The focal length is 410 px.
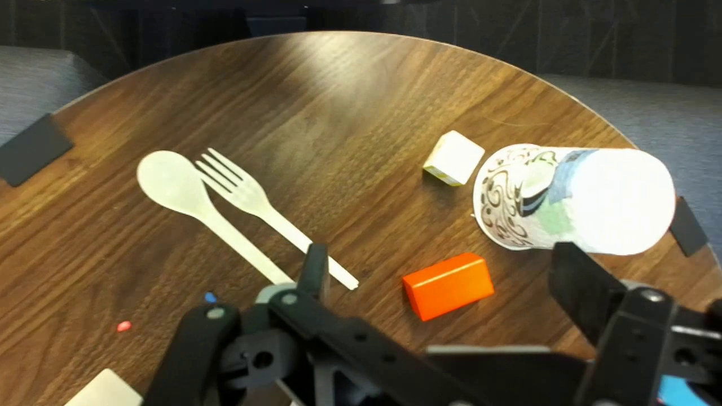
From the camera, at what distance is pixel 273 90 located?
30.8cm

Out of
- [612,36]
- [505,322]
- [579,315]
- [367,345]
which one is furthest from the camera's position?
[612,36]

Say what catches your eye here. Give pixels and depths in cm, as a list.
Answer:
- nearby coffee cup (527, 197): 27.5 cm
- flat-lying orange block (448, 286): 30.8 cm
- pale cube (454, 158): 30.0 cm

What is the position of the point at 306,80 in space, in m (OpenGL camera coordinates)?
(-0.044, 0.094, -0.311)

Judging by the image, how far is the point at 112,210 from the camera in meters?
0.299

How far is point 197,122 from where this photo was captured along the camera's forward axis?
303 mm

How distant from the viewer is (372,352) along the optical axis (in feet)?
0.288

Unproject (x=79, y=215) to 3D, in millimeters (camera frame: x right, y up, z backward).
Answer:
(-204, -6, -297)

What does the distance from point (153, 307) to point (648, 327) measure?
12.29 inches

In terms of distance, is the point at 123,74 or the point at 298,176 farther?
the point at 123,74

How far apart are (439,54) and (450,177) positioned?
9.9cm

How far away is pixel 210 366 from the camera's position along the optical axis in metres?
0.090

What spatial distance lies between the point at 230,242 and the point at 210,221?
2.1cm

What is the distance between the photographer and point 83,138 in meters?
0.293

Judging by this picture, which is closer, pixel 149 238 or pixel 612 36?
pixel 149 238

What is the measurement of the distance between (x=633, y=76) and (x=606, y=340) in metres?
1.443

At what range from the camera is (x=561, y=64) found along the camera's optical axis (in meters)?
1.224

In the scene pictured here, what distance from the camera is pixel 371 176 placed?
0.323 meters
